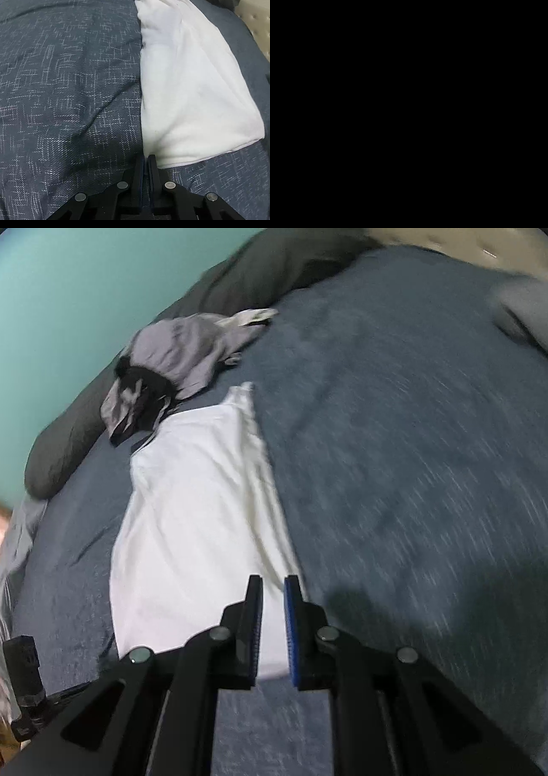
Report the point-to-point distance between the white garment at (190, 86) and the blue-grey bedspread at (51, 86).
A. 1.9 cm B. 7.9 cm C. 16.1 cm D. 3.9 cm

C

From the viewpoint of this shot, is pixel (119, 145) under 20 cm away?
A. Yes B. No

A

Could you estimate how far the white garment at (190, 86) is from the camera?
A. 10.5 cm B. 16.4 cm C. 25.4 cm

B

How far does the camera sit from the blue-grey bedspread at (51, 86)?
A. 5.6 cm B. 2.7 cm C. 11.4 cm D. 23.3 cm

C

